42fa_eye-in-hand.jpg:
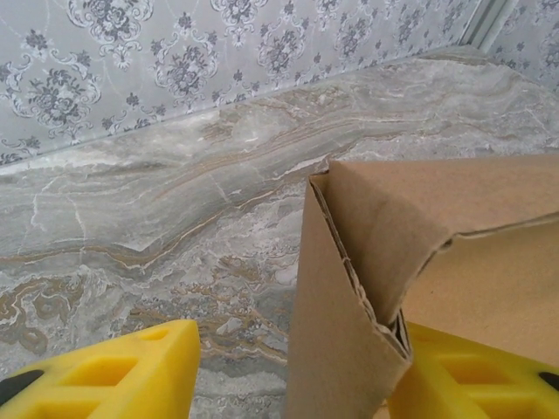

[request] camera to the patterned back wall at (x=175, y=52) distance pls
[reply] 12.4 inches.
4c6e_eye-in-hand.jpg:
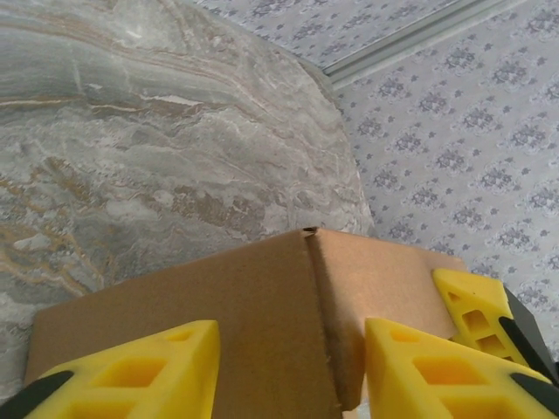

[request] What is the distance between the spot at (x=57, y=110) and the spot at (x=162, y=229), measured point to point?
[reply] 3.9 inches.
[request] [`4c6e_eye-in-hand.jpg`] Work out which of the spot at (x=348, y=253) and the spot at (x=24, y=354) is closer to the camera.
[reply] The spot at (x=348, y=253).
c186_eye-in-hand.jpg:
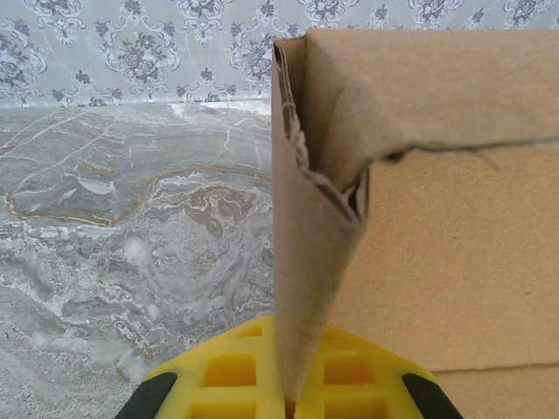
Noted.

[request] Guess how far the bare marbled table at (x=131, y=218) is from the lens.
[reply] 9.9 inches.
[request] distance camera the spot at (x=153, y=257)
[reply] 9.3 inches.
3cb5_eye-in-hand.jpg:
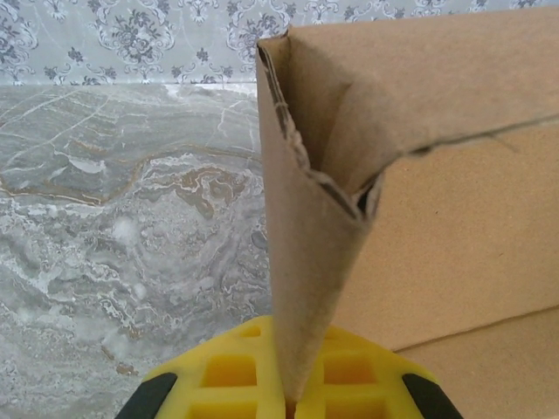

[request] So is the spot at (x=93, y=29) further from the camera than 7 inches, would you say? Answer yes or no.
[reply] Yes.
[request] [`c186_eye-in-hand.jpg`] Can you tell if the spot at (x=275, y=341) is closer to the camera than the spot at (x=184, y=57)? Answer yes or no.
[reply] Yes.
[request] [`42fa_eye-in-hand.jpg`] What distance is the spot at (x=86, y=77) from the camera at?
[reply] 11.2 inches.
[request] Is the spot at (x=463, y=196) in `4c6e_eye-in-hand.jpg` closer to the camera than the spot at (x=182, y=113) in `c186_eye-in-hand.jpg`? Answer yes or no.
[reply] No.
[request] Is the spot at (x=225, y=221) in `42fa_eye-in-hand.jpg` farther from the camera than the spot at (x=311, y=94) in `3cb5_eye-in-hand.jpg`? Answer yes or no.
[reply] Yes.
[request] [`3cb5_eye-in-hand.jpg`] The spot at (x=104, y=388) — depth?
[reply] 7.0 inches.
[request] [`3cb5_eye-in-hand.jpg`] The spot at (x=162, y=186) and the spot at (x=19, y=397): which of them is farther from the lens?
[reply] The spot at (x=162, y=186).
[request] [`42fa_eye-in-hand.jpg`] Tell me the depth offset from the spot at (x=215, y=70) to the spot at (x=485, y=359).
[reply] -11.3 inches.
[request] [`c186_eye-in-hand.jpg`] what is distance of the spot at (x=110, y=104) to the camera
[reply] 13.8 inches.
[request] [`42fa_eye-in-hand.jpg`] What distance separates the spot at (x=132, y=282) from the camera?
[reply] 8.9 inches.
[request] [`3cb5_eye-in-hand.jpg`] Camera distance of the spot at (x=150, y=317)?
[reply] 8.0 inches.
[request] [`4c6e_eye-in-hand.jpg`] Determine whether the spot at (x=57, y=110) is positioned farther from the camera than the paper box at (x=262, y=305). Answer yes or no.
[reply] Yes.
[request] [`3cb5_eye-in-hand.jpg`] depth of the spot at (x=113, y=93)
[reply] 12.4 inches.
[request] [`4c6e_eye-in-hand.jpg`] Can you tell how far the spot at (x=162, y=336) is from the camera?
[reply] 3.1 inches.
